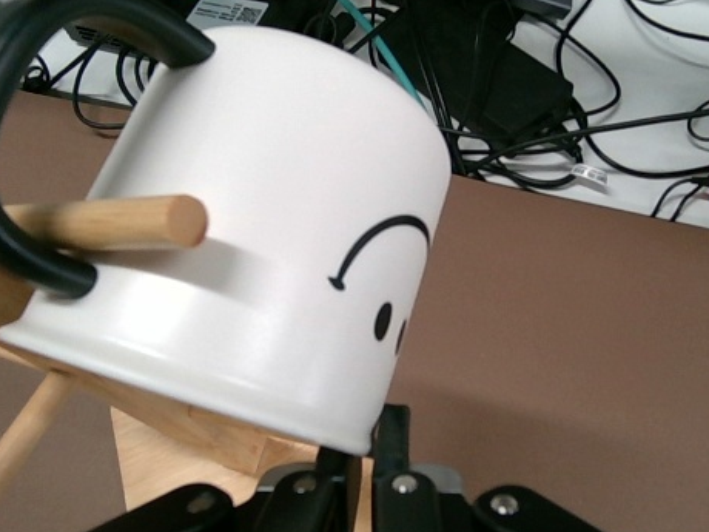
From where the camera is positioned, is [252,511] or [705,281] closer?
[252,511]

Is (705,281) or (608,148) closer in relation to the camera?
(705,281)

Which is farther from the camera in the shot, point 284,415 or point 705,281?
point 705,281

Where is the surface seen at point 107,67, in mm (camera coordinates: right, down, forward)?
(-250, -203, 619)

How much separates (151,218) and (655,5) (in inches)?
25.30

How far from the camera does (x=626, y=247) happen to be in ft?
1.474

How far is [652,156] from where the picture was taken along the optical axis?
1.631 feet

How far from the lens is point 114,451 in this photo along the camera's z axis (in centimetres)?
43.2

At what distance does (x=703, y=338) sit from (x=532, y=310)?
0.123 m

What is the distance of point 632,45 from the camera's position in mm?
558

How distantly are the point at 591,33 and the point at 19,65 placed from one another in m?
0.589

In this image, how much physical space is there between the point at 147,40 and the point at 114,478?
374mm

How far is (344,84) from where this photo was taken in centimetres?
13.2

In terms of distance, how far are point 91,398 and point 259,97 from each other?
0.388 meters

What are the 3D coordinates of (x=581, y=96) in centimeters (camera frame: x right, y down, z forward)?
(21.4, -15.9, 53.7)

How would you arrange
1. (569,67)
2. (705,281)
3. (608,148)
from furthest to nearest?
(569,67)
(608,148)
(705,281)

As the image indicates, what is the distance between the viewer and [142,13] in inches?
4.60

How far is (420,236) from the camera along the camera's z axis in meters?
0.146

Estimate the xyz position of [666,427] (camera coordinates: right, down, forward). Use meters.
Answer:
(0.209, 0.109, 0.387)

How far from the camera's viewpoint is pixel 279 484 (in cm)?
12.3

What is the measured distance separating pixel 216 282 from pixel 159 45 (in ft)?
0.167

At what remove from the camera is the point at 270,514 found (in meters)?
0.114

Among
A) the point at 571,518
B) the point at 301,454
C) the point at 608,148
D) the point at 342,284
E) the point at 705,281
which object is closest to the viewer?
the point at 571,518
